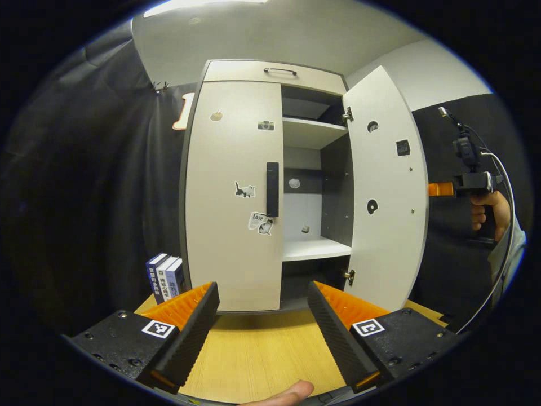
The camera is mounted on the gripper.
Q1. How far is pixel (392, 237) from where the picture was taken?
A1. Roughly 0.338 metres

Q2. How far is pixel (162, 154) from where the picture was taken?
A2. Roughly 0.797 metres

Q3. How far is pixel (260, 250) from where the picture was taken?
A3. Roughly 0.449 metres

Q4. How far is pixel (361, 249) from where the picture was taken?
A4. Roughly 0.456 metres

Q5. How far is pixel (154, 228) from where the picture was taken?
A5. Roughly 0.784 metres

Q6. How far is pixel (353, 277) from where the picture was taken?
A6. Roughly 0.474 metres

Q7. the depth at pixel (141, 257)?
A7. Roughly 0.688 metres

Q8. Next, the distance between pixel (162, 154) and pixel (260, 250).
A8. Roughly 0.777 metres

